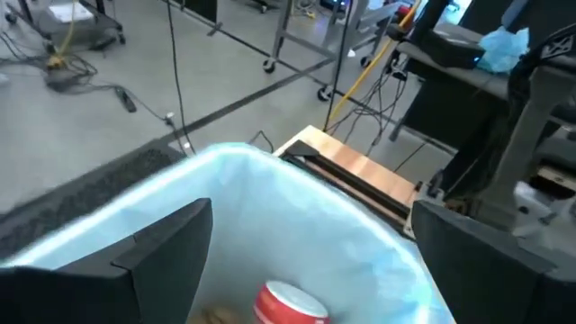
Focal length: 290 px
(1) Give me the direct distance from the red-and-white bottle near x=290, y=304 to point x=291, y=292.
Solution: ~0.01 meters
(2) Give me the direct distance from point x=121, y=62 to point x=430, y=157.
Solution: ~2.50 meters
(3) Give me the direct distance from point x=278, y=75 to point x=266, y=34.
Solution: ~0.93 meters
